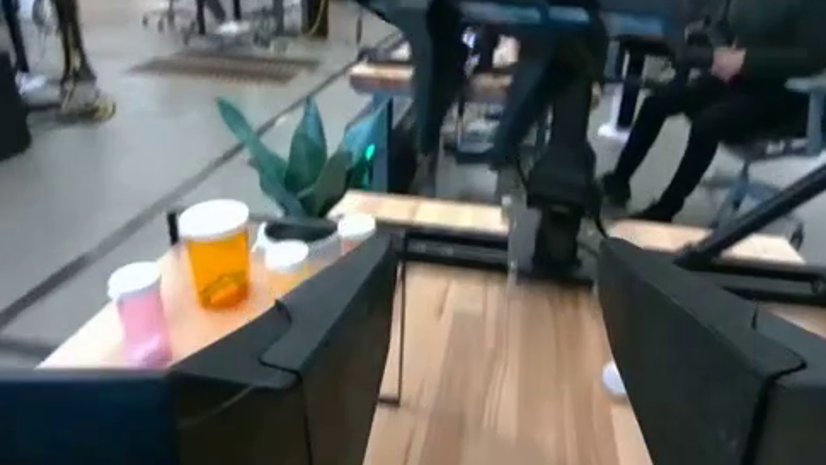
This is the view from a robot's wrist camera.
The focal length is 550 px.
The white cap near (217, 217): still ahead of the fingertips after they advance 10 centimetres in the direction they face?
Yes.
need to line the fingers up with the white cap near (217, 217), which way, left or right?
Relative to my fingers, the white cap near (217, 217) is on my left.
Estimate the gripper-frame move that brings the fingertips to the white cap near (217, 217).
Measured from the fingertips in the gripper frame, the white cap near (217, 217) lies 18.1 centimetres left, 11.0 centimetres down and 25.7 centimetres forward.
